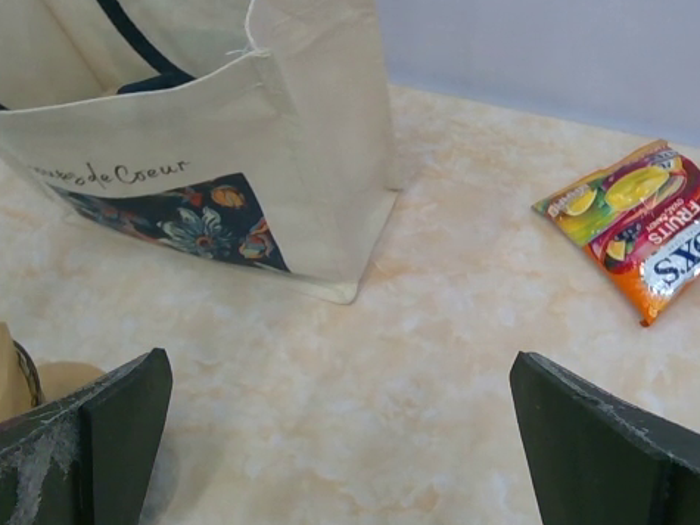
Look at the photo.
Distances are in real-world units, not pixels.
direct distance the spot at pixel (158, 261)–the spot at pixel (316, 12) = 30 centimeters
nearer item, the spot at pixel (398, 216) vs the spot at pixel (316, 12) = the spot at pixel (316, 12)
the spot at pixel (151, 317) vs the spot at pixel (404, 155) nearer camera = the spot at pixel (151, 317)
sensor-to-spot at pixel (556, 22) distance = 56 centimeters
